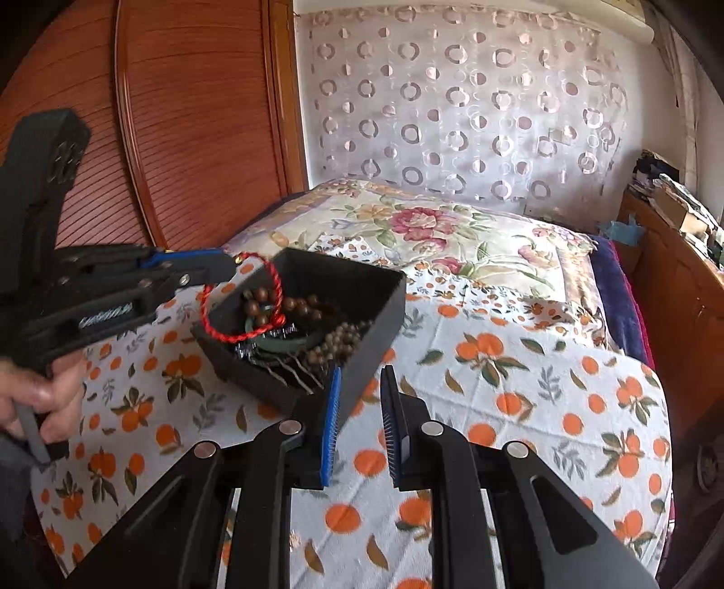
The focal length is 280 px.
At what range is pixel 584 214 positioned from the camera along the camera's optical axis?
1.399 metres

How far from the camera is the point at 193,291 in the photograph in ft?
1.054

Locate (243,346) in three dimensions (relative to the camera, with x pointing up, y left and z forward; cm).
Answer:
(-3.4, 9.7, 21.4)

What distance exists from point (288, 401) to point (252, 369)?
0.029 meters

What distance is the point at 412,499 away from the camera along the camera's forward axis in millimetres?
140

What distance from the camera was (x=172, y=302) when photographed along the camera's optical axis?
30.8cm

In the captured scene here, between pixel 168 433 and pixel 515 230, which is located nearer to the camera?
pixel 168 433

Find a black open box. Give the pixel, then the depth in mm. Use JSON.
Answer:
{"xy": [385, 312], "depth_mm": 191}

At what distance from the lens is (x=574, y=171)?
4.182ft

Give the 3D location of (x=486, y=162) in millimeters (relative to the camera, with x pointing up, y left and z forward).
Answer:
(969, -852, 1576)

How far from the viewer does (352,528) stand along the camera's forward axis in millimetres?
128

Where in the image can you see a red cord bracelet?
[206, 317]

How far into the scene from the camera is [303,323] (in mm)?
234

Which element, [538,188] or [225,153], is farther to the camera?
[538,188]

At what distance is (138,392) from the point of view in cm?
20.3

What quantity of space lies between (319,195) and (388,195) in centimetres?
32.6

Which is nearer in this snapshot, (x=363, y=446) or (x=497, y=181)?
(x=363, y=446)

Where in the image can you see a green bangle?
[289,346]

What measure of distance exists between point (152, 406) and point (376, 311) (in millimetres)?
230

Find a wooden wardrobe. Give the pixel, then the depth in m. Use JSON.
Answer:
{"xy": [180, 113], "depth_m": 0.621}

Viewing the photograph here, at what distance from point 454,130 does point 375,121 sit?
0.577 metres
